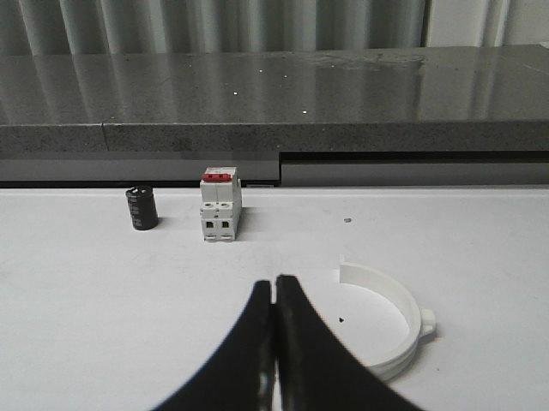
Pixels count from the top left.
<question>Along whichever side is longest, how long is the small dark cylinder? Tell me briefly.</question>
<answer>around 2.1 in</answer>
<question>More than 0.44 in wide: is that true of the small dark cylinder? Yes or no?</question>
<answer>Yes.</answer>
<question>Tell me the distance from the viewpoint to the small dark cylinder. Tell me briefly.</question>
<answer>Estimated at 19.0 in.</answer>
